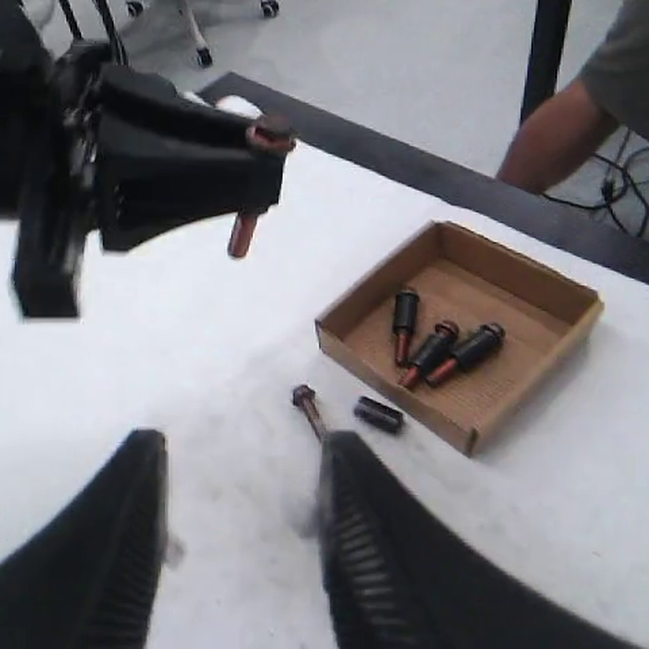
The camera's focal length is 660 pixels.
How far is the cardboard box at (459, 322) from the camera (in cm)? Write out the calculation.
Physical span ≈ 15.5 cm
Edge pixels: (380, 265), (540, 380)
Apparent span = √((540 - 380)² + (380 - 265)²) = 197 px
Distance from the camera = focal length · physical span / apparent span = 660 · 15.5 / 197 = 51.9 cm
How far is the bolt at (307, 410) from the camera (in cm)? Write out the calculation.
Physical span ≈ 4.2 cm
Edge pixels: (299, 385), (317, 438)
Apparent span = √((317 - 299)² + (438 - 385)²) = 56 px
Distance from the camera = focal length · physical span / apparent span = 660 · 4.2 / 56 = 49.5 cm
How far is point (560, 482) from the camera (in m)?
0.449
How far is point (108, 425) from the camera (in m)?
0.543
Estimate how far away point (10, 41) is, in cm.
23.2
